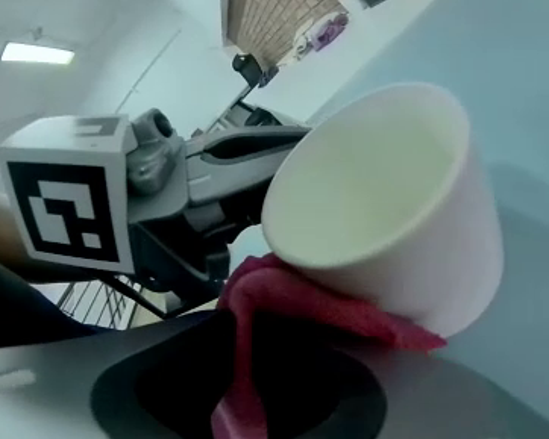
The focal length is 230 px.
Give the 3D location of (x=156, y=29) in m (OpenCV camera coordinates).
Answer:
(-1.797, -3.007, 2.661)

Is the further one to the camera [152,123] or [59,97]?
[59,97]

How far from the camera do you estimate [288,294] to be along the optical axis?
10.1 cm

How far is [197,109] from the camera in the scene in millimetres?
3431

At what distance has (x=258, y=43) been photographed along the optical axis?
207.0cm

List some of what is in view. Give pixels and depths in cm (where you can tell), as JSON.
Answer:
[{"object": "tilted mug", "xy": [395, 209]}, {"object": "pink cloth", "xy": [282, 308], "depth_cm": 10.2}]

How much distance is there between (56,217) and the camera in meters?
0.082

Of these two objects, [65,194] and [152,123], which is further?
[152,123]

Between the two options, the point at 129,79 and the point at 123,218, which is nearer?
the point at 123,218

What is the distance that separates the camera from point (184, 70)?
3092 millimetres

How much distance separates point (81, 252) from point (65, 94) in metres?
4.669

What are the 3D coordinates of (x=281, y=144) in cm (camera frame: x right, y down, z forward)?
(0.5, -5.3, 15.8)

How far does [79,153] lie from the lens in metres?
0.071

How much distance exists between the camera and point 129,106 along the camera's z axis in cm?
311.5

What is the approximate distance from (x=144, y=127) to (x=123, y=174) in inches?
2.14

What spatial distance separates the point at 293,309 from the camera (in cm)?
10.0

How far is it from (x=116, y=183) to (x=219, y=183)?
0.171 ft

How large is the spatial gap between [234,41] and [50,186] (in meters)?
3.731
